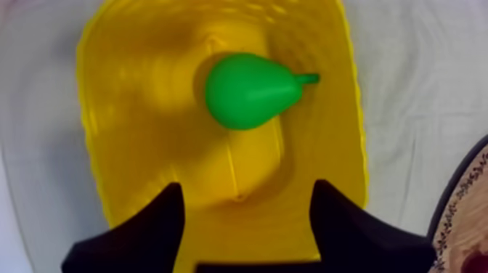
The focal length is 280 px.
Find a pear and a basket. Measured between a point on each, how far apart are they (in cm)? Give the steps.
Pear: pixel (250, 91), depth: about 22.2 cm
Basket: pixel (123, 109), depth: about 22.2 cm
Offset across the image: about 10.8 cm
Depth offset = 22.2 - 22.2 = 0.0 cm
Straight-line distance = sqrt(offset across the image^2 + depth offset^2) = sqrt(10.8^2 + 0.0^2) = 10.8 cm
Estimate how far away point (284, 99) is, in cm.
22.8
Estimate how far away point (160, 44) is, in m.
0.243
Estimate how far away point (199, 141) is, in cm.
28.5
